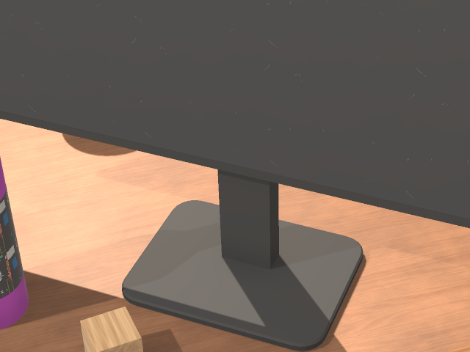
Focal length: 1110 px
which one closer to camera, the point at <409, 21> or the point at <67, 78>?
point at <409, 21>
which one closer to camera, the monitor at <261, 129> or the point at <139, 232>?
monitor at <261, 129>
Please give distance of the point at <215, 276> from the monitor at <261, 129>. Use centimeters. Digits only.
19.3
